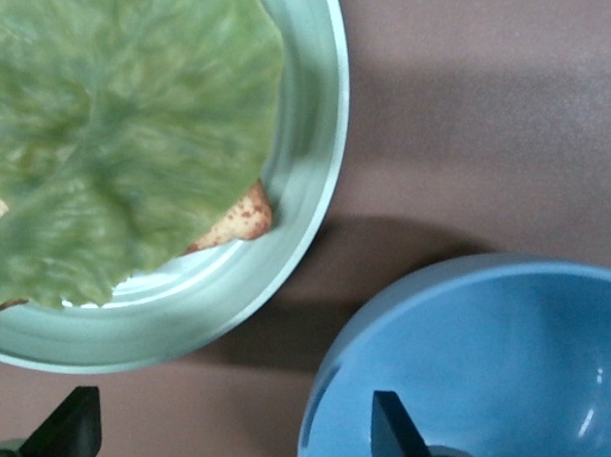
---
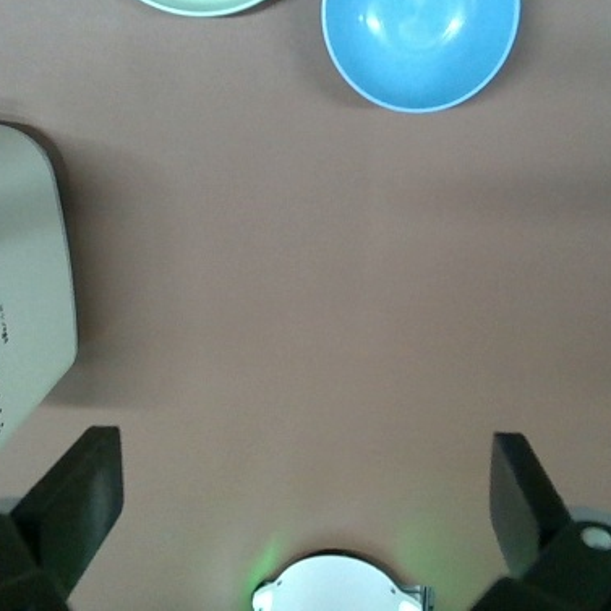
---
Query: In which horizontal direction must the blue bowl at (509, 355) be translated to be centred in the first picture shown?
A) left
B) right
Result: A) left
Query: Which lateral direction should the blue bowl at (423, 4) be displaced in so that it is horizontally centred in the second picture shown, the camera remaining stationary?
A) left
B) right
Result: A) left
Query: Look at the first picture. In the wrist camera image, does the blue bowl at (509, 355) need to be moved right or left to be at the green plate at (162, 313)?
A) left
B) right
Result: A) left
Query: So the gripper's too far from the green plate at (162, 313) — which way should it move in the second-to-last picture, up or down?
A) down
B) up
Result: B) up
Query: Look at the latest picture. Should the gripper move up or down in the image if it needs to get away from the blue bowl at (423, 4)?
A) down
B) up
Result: A) down
